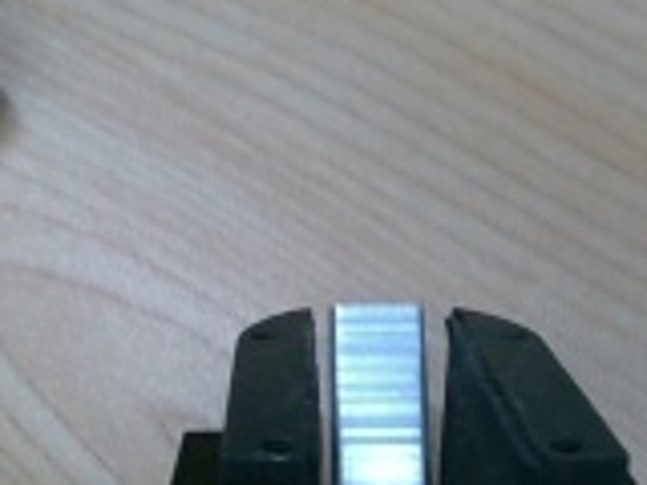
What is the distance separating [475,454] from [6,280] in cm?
8.0

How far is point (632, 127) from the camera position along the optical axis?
0.143 m

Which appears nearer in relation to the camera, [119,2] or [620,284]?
[620,284]

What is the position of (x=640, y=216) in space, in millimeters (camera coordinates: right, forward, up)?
(48, 136, 4)

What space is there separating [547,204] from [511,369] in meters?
0.057

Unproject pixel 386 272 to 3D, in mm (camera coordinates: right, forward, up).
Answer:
(9, 133, -5)

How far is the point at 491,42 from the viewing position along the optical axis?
0.151m

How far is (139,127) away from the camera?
0.145m

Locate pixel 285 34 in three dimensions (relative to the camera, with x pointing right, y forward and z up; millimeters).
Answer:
(-7, 153, 35)

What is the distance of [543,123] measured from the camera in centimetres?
14.4

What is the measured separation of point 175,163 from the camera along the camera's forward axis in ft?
0.466

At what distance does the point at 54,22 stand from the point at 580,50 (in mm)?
90

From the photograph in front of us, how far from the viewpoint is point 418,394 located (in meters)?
0.098

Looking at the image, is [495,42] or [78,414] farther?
[495,42]

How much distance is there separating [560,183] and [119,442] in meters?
0.077

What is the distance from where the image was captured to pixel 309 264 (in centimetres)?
13.3

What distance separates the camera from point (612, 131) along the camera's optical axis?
0.469 feet

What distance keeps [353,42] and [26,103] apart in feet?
0.183

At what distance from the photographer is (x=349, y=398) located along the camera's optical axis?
0.098 metres
